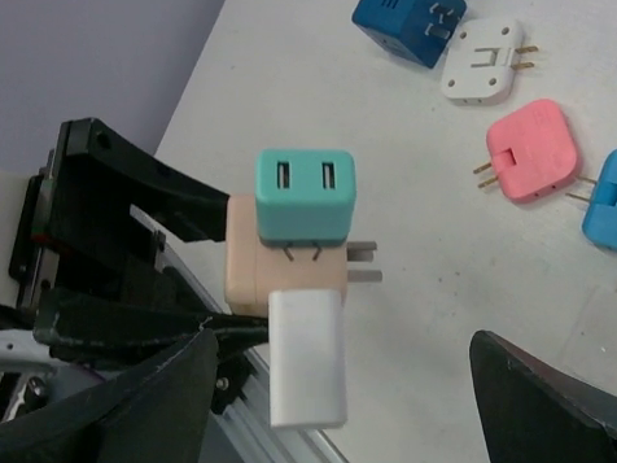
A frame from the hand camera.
**Question:** A tray lid slides in from the camera's right side. Which is hidden last: the blue socket block at <410, 8> or the teal plug at <306, 188>?
**Answer:** the teal plug

**Question:** Which direction in the camera image, right or left, would you advise sending the gripper so it ends up nearer the blue socket block at <410, 8>?
**Answer:** right

**Question:** Going by the picture, should the white plug at <485, 49> be shifted right or left to make it less off-centre?
**Answer:** left

**Question:** To slide the white plug at <485, 49> toward the teal plug at <306, 188>, which way should I push it, right or left, from the camera's view?
**Answer:** left

**Question:** If the photo were read like a map with north at the top, which of the white plug at <485, 49> or the teal plug at <306, 188> would be further south?
**Answer:** the teal plug

